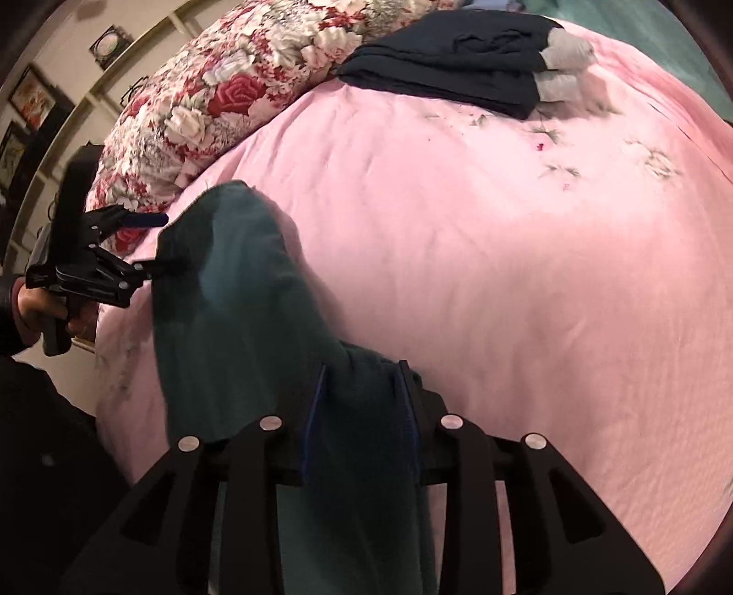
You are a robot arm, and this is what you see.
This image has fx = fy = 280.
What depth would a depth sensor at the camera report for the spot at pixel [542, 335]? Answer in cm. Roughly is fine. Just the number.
11
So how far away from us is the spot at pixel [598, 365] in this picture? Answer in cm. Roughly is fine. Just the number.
9
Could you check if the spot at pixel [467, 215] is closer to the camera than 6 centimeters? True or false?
false
